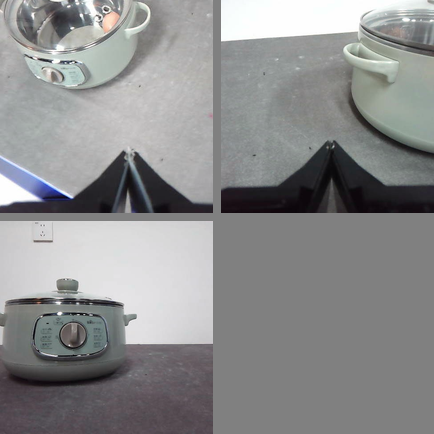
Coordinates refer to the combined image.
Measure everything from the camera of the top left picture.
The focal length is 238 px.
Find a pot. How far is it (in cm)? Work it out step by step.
Pixel: (78, 57)
Endpoints: (12, 36), (136, 36)
Apparent span = 136 - 12 = 124 px
Real span ~ 22.5 cm
Distance from the camera = focal length * real span / apparent span = 238 * 22.5 / 124 = 43.2 cm
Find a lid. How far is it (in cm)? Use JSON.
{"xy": [71, 15], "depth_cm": 53.3}
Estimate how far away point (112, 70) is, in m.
0.471
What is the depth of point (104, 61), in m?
0.436
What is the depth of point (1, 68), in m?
0.552
